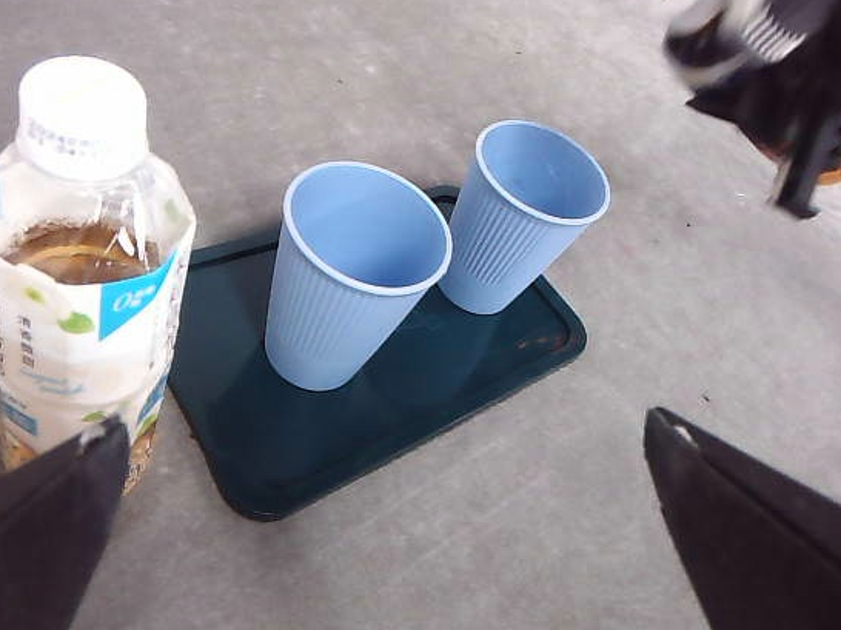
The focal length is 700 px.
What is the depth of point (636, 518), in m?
0.411
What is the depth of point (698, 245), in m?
0.611
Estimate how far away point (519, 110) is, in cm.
65.7
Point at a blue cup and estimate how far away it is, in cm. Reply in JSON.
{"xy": [365, 244], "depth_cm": 38.4}
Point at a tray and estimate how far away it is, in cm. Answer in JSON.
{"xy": [282, 444], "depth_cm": 36.4}
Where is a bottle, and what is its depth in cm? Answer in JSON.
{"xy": [80, 221], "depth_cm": 19.1}
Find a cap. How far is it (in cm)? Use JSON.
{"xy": [80, 105], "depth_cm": 17.6}
